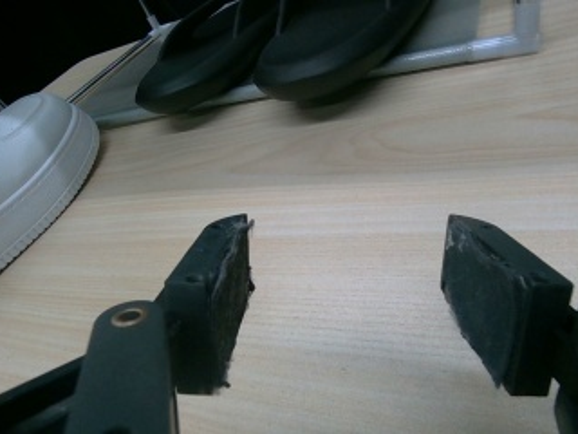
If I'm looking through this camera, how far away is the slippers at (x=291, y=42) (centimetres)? 24.2 centimetres.
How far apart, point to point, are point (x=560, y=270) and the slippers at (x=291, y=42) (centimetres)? 19.5 centimetres.
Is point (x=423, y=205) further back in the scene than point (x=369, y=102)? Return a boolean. False
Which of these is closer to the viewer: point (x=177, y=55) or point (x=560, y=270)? Point (x=560, y=270).
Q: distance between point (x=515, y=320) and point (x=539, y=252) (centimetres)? 7.6 centimetres.
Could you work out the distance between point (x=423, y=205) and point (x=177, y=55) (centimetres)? 25.6 centimetres.
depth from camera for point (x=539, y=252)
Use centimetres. 12.7 centimetres.
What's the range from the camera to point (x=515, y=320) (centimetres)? 6.6 centimetres.
